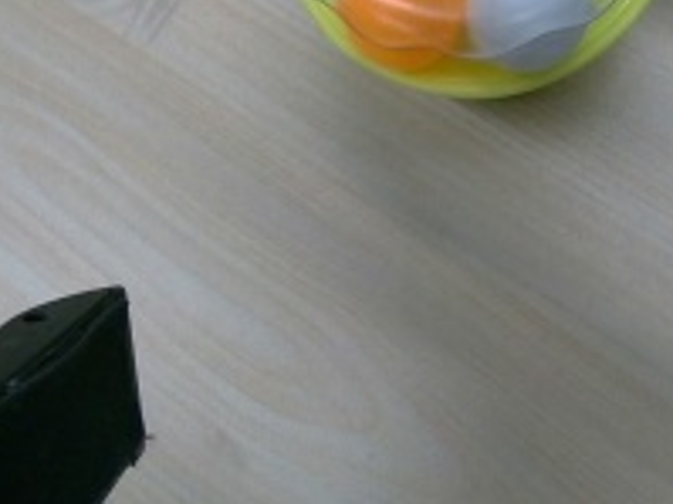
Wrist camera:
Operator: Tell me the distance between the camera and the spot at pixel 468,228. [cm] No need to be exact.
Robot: approximately 19 cm
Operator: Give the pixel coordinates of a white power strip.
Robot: not visible
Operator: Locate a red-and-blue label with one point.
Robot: can't see any red-and-blue label
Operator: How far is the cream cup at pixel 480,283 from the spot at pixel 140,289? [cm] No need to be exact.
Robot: cream cup not found
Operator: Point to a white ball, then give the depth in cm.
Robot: 529,1, 14 cm
